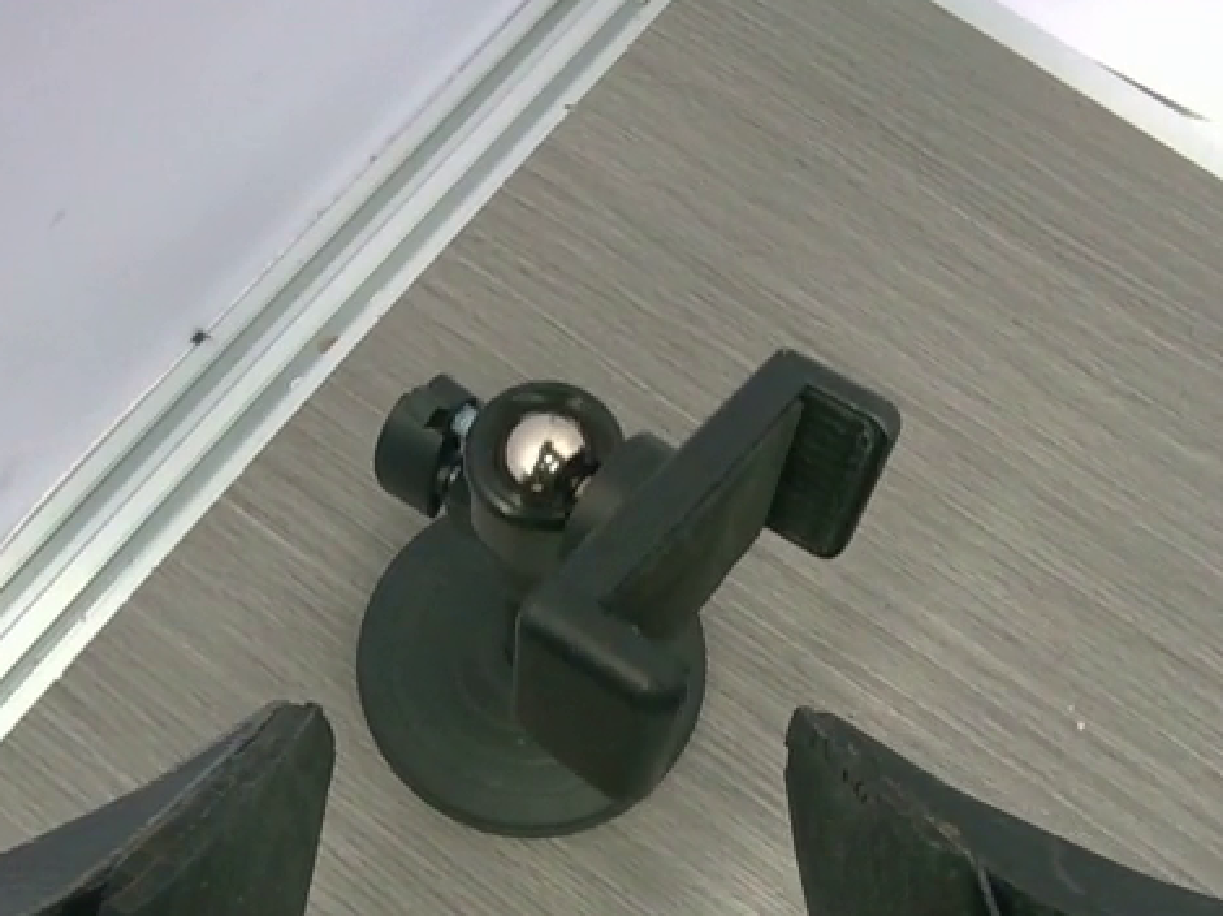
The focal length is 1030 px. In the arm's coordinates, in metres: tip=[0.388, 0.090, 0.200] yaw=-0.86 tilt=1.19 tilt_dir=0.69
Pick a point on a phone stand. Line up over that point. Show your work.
Phone stand: pixel (526, 714)
Spot straight below the gripper: (554, 737)
Error right in the picture ≈ -0.004 m
Error up in the picture ≈ 0.003 m
Picture right, in the arm's axes = (cos(yaw), sin(yaw)) = (cos(-0.86), sin(-0.86)) = (0.652, -0.758)
Picture up, in the arm's axes = (-sin(yaw), cos(yaw)) = (0.758, 0.652)
Move = error right · picture right + error up · picture up = -0.004 · (0.652, -0.758) + 0.003 · (0.758, 0.652) = (0.000, 0.005) m
Target = tip + move = (0.388, 0.090) + (0.000, 0.005) = (0.388, 0.095) m
Distance to move = √(0.000² + 0.005²) = 0.005 m
Lined up already (within 0.02 m)? 0.005 < 0.02, so yes
